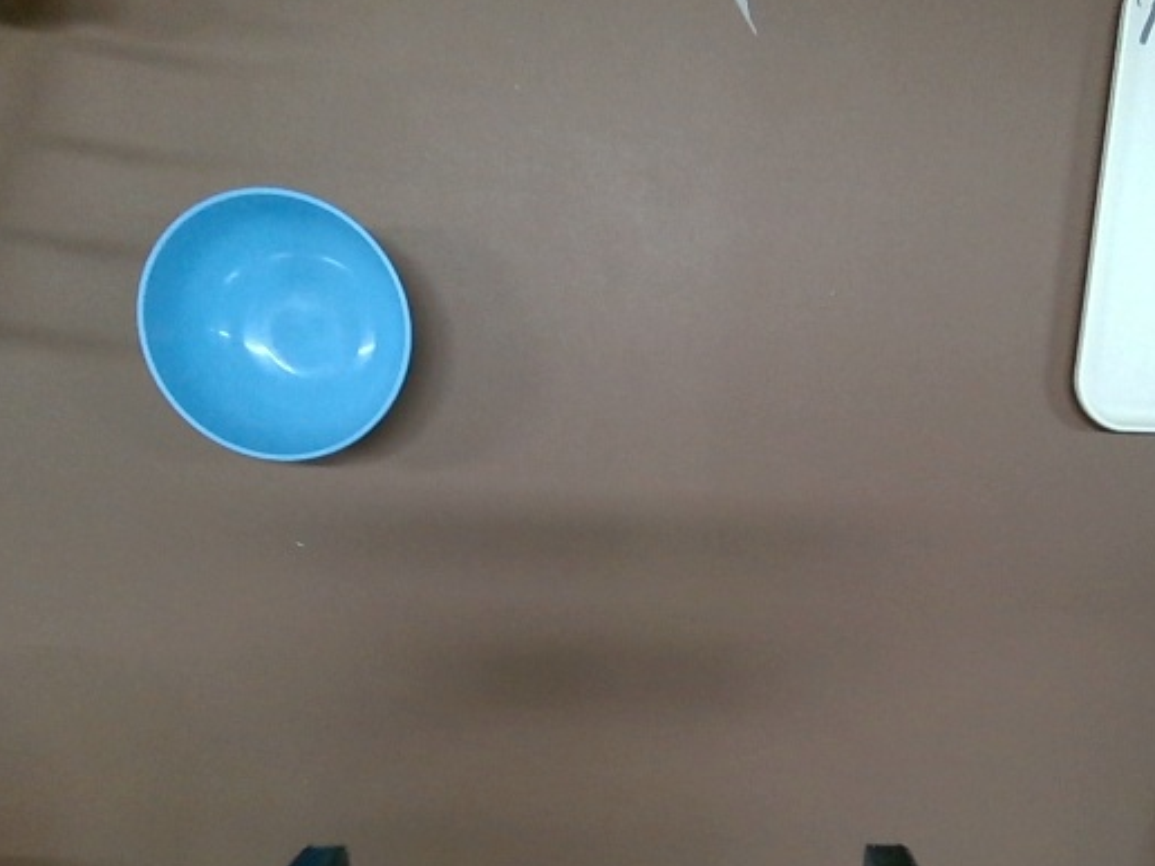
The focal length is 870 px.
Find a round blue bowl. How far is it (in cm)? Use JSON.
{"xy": [271, 312], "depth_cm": 47.0}
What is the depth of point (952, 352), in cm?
51.4
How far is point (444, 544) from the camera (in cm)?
51.6
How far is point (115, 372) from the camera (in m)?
0.483
